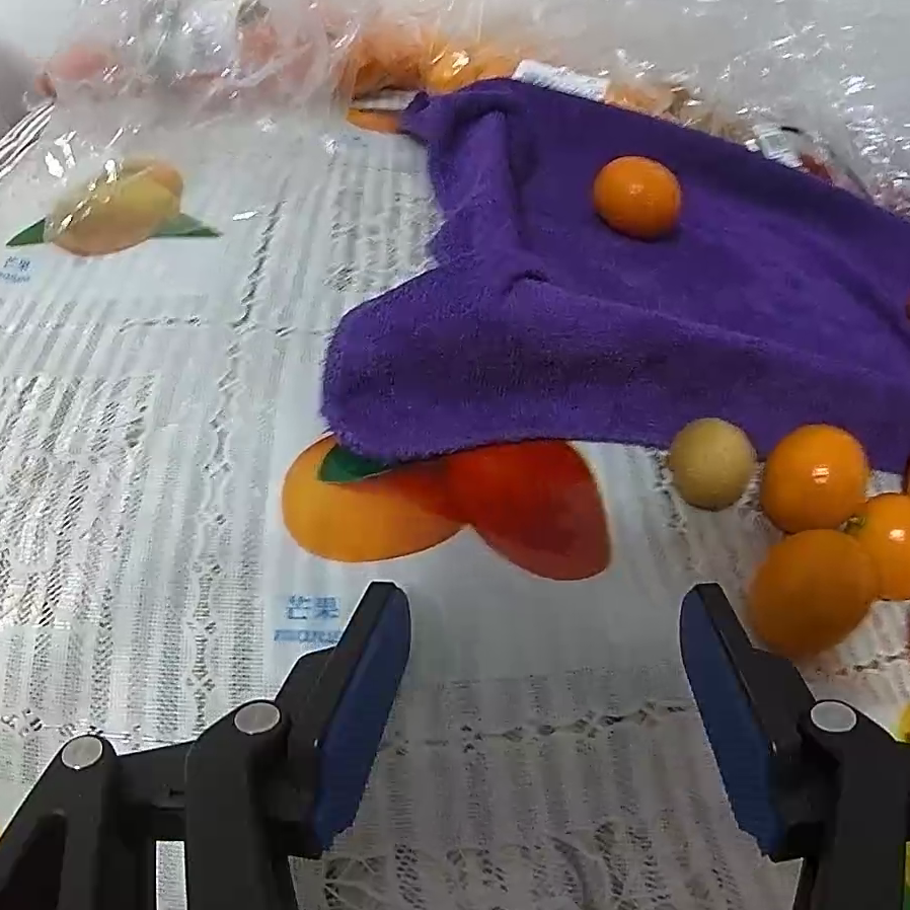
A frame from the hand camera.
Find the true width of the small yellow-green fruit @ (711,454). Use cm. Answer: 2.4 cm
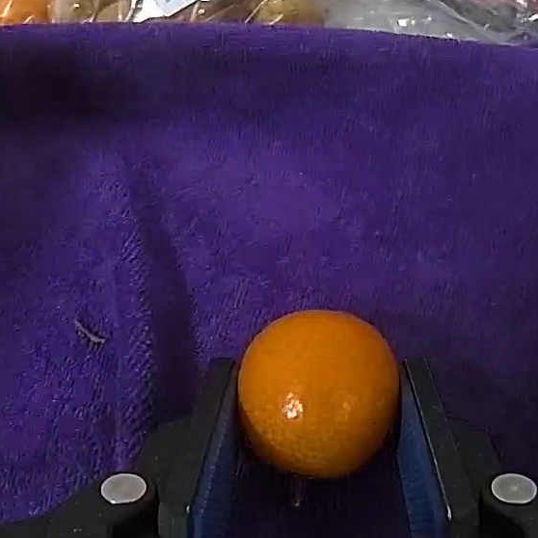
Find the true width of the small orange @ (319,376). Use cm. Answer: 3.0 cm
